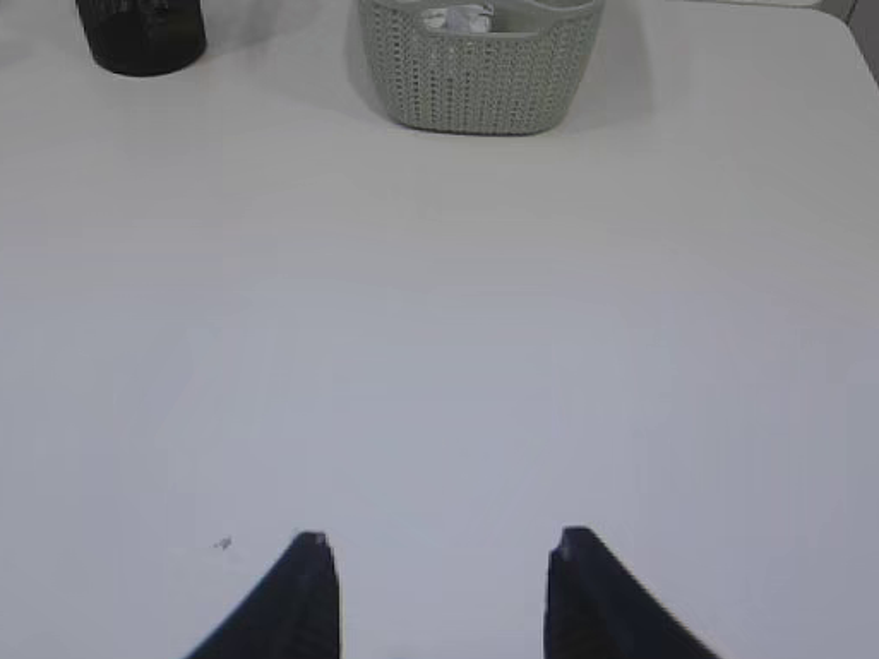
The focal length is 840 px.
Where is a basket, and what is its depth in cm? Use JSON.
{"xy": [504, 81], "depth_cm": 50.7}
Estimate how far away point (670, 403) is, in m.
0.42
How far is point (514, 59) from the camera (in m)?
0.49
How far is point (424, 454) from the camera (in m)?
0.39
